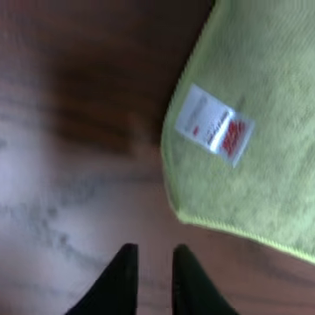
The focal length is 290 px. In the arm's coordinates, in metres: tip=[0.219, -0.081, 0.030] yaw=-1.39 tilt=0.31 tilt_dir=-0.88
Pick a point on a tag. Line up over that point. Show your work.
Tag: at (215, 124)
Spot straight below the gripper: (126, 202)
Offset right in the image ≈ 0.043 m
Offset up in the image ≈ 0.036 m
Image right, in the arm's axes = (cos(yaw), sin(yaw)) = (cos(-1.39), sin(-1.39)) = (0.180, -0.984)
Image up, in the arm's axes = (-sin(yaw), cos(yaw)) = (0.984, 0.180)
Move = offset right × image right + offset up × image up = 0.043 × (0.180, -0.984) + 0.036 × (0.984, 0.180) = (0.043, -0.036) m
Goal = tip + move = (0.219, -0.081) + (0.043, -0.036) = (0.262, -0.117) m
Distance to move = √(0.043² + (-0.036)²) = 0.056 m
Lined up already (within 0.02 m)? 0.056 ≥ 0.02, so no
